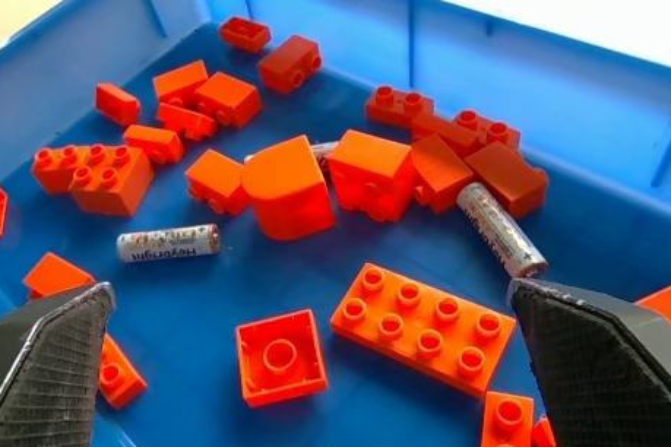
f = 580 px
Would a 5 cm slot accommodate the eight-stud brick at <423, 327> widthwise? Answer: yes
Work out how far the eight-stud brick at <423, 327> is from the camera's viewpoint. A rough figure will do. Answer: 0.20 m
